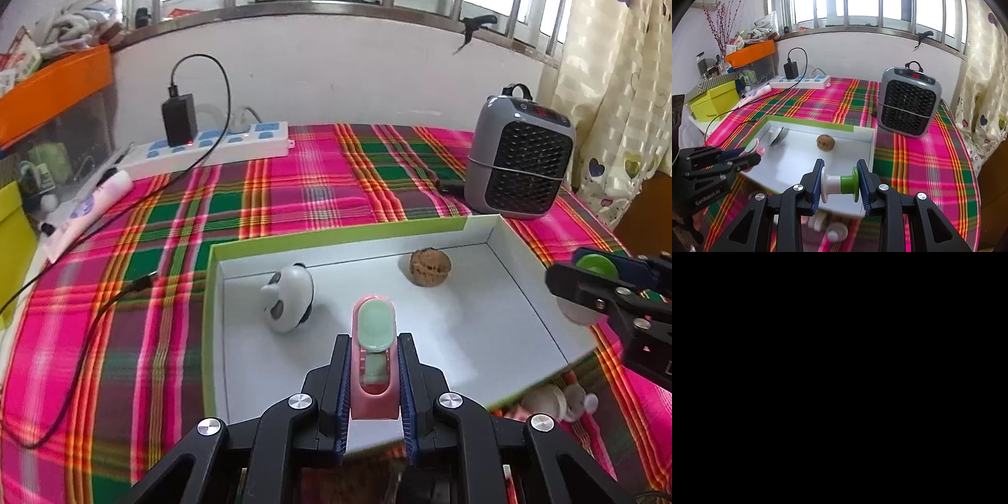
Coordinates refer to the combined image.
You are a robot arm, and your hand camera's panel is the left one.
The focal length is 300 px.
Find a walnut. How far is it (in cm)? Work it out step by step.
Location: (429, 266)
Endpoints: (407, 267), (451, 267)
Apparent size = 451 - 407 = 44 px
True size ~ 3.3 cm
Depth = focal length * true size / apparent size = 300 * 3.3 / 44 = 22.5 cm
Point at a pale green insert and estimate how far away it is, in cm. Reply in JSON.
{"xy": [373, 349], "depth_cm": 10.5}
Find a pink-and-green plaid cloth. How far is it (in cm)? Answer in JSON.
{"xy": [285, 199], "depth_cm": 28.9}
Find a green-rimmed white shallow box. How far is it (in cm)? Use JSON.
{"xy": [519, 325], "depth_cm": 21.1}
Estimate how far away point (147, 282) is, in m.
0.190
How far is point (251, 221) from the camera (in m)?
0.259
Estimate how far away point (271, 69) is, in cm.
41.3
